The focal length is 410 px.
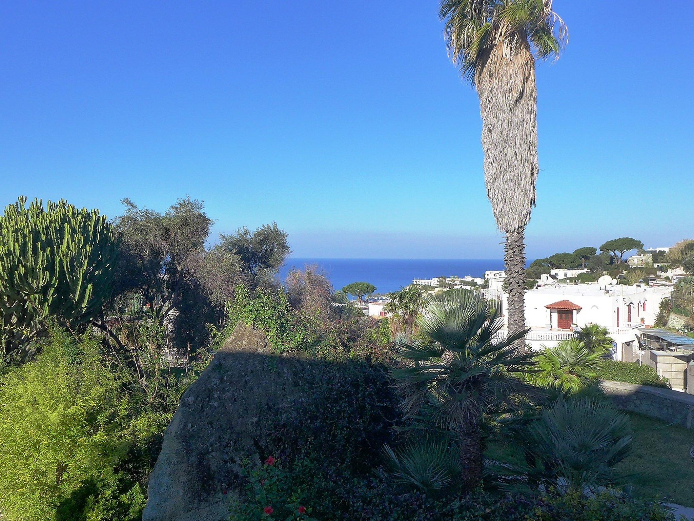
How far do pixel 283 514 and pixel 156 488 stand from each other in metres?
2.65

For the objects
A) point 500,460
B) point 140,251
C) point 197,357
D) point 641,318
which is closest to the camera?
point 500,460

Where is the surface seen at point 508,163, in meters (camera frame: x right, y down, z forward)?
(4.42, -2.64, 11.26)

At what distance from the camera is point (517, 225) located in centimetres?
1115

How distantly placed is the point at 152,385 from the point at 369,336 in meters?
4.54

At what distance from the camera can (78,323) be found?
1076cm

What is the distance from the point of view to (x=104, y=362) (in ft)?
27.3

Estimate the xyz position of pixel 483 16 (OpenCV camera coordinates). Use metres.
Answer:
(3.85, -6.89, 11.61)

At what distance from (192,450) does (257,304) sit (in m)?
2.69

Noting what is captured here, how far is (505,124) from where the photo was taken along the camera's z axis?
1127 cm

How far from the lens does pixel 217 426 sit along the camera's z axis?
6.64 metres

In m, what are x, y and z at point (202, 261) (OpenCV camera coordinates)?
(-5.65, 0.02, 16.02)

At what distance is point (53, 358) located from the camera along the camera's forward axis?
8.16m

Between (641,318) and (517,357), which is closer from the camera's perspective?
(517,357)

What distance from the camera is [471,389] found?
502cm

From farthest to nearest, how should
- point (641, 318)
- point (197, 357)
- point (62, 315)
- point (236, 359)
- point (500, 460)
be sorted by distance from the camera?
point (641, 318)
point (197, 357)
point (62, 315)
point (236, 359)
point (500, 460)

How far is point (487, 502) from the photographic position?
4.25m

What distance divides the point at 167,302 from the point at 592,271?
56089 millimetres

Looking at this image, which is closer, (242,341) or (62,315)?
(242,341)

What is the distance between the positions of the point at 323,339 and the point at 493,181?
7149 mm

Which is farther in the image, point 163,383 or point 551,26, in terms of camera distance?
point 551,26

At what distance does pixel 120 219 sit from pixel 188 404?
12.1 meters

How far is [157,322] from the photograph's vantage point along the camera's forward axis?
370 inches
